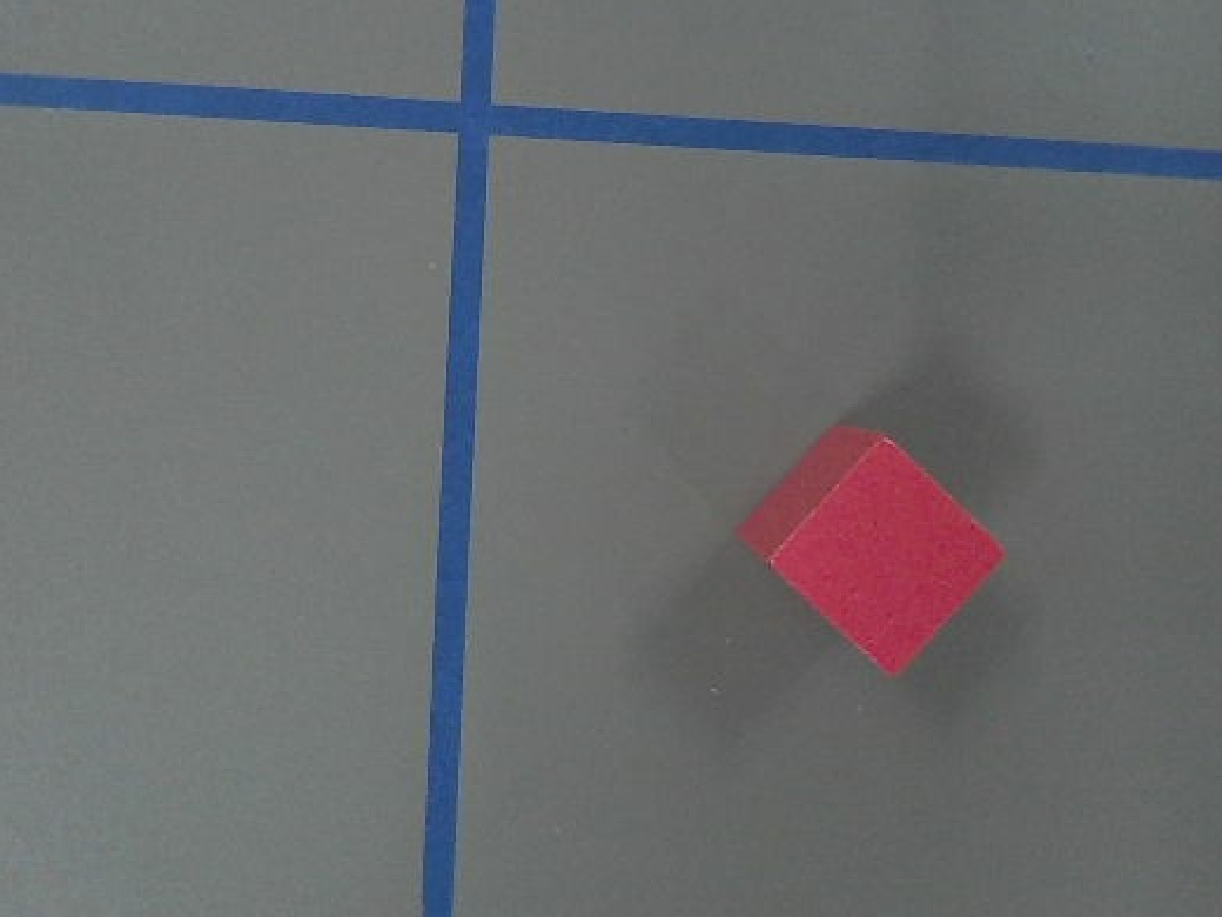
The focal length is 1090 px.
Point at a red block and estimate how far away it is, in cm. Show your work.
Position in the image: (858, 527)
Edge pixels: (794, 469), (950, 613)
Span in pixels = √((950 − 794)² + (613 − 469)²) = 212 px
Real span ≈ 6.3 cm
Depth = focal length × real span / span in pixels = 1090 × 6.3 / 212 = 32.4 cm
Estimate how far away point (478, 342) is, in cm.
35.2
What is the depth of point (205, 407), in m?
0.345
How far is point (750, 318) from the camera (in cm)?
35.8
